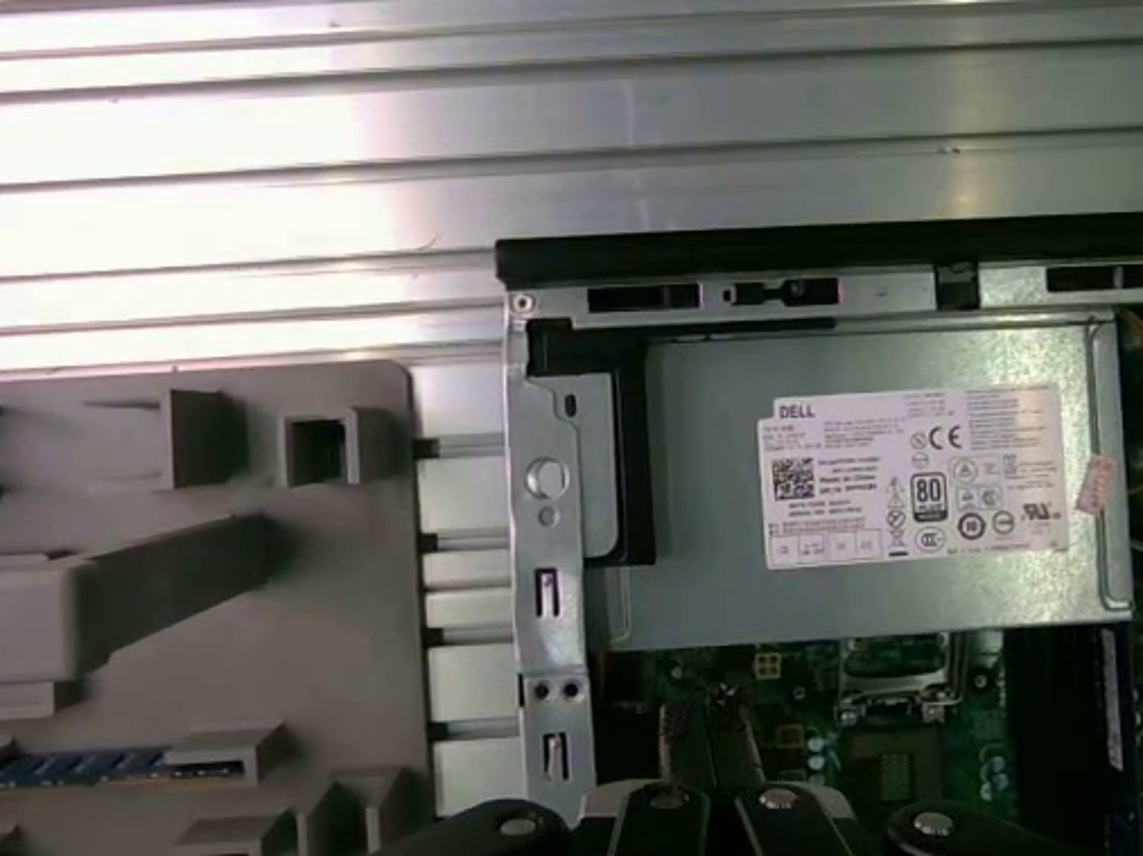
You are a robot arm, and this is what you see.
- will need to grip the grey power supply box, how wide is it
Report lengths in millimeters. Format: JSON
- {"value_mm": 74}
- Sanity check: how long is the grey power supply box really in millimeters? Format: JSON
- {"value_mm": 109}
- Which lies at the greater depth: the open computer case or the grey fixture tray? Format: JSON
- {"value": "grey fixture tray"}
- In the actual world, the ribbed metal table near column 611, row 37 is how far from the green motherboard near column 800, row 687 in millimeters? Format: JSON
- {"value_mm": 285}
